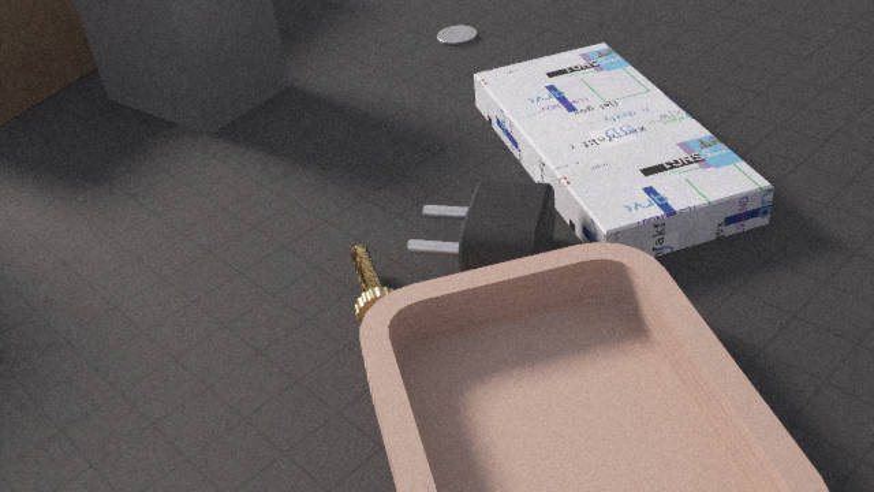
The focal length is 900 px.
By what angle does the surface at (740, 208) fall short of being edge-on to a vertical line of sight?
0 deg.
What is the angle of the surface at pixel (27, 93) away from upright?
0 deg.
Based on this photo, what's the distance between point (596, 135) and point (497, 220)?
68 millimetres.
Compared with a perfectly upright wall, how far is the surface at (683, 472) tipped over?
90 deg.
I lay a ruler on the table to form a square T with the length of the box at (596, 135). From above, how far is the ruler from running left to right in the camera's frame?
13 deg.
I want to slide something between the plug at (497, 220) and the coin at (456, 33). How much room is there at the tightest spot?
146 millimetres.
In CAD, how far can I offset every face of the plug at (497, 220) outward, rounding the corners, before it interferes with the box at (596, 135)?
6 millimetres.
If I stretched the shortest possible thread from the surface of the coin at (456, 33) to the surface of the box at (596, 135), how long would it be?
59 millimetres.
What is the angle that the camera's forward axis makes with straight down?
53 deg.
